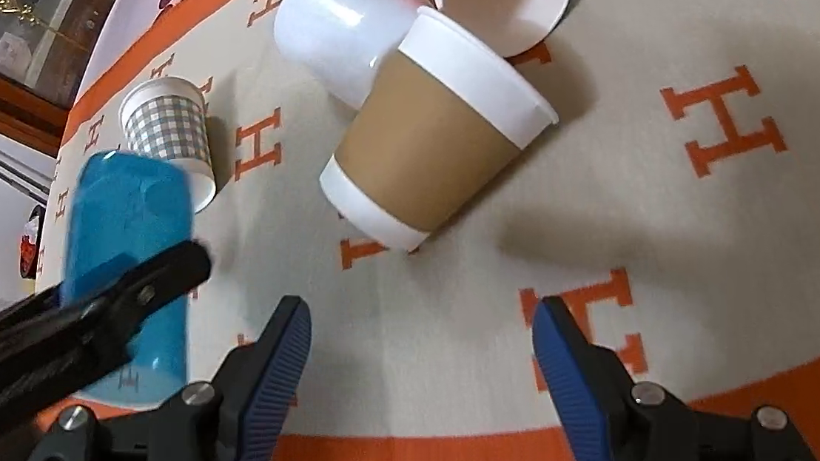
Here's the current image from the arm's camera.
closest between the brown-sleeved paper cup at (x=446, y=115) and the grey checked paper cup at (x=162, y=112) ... brown-sleeved paper cup
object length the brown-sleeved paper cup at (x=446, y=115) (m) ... 0.082
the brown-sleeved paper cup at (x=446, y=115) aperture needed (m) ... 0.057
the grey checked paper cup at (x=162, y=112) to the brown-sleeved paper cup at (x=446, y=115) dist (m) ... 0.223
